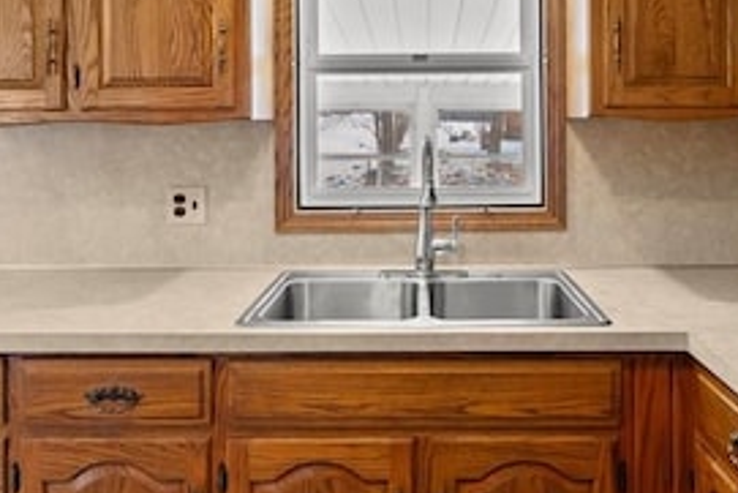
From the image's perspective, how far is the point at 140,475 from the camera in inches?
82.1

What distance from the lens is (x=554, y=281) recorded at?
2520mm

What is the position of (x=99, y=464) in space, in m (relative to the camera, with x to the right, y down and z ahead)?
(-0.59, 0.46, 2.09)

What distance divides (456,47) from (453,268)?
2.25 ft

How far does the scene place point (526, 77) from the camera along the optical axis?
107 inches

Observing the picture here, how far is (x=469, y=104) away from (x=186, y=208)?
92 cm

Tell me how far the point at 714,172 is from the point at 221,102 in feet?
4.76

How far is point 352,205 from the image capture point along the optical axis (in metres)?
2.74

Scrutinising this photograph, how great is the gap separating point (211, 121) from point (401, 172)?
2.25 feet

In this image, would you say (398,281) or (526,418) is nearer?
(526,418)

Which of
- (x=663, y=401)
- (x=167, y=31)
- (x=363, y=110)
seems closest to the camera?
(x=663, y=401)

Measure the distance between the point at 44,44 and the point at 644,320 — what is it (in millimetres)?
1653

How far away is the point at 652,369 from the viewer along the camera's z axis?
1.96m

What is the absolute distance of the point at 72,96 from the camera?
7.77ft

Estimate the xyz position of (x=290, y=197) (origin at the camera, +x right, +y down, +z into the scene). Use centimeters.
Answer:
(-23, -15, 270)

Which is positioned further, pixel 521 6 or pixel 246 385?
pixel 521 6

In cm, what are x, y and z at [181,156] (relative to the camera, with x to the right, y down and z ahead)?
(-55, -27, 269)

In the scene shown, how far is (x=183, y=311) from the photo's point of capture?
7.21 ft

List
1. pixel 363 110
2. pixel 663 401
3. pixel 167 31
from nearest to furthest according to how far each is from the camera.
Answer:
pixel 663 401, pixel 167 31, pixel 363 110

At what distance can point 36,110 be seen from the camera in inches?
93.5

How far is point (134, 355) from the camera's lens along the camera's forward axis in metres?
2.05

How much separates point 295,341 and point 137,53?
90 centimetres
